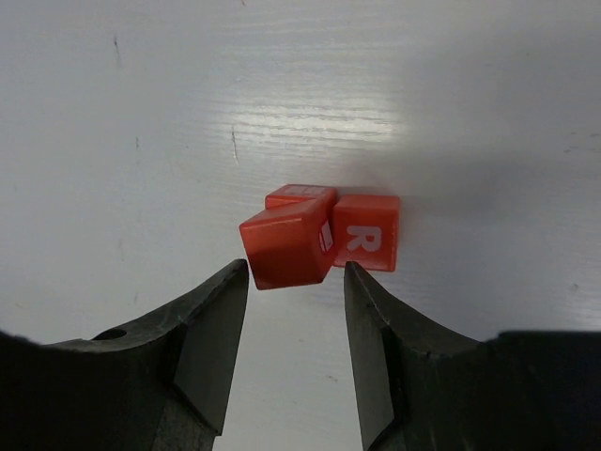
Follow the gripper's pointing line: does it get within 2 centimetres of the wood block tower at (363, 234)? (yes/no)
No.
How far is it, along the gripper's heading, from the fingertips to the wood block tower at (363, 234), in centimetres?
Approximately 2.1 centimetres.
